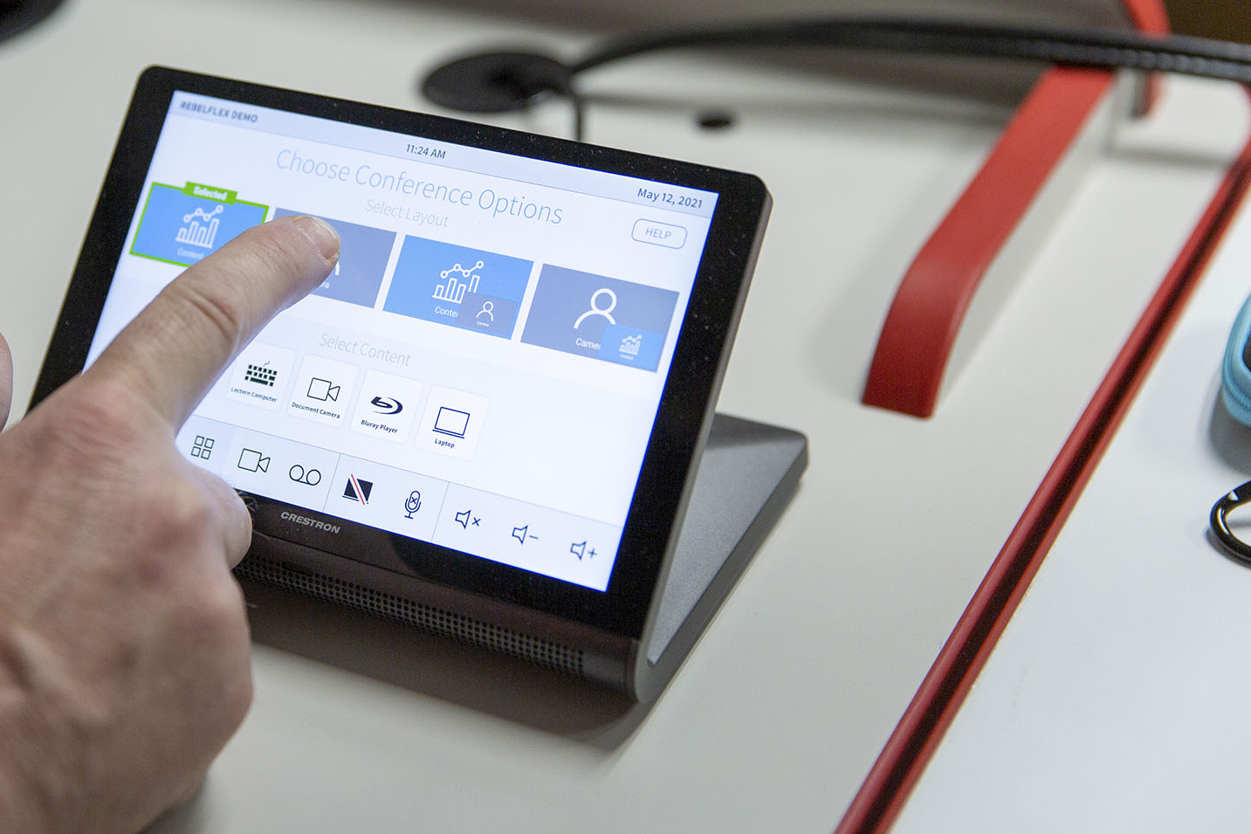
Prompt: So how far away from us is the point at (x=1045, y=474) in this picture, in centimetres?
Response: 75.3

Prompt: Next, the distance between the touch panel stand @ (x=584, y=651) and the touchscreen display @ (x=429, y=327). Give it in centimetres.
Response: 10.8

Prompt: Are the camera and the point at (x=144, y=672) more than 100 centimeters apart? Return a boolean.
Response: False

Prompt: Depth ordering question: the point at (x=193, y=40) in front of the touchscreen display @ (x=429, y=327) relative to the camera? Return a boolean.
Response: False

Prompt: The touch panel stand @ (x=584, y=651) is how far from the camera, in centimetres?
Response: 65.5

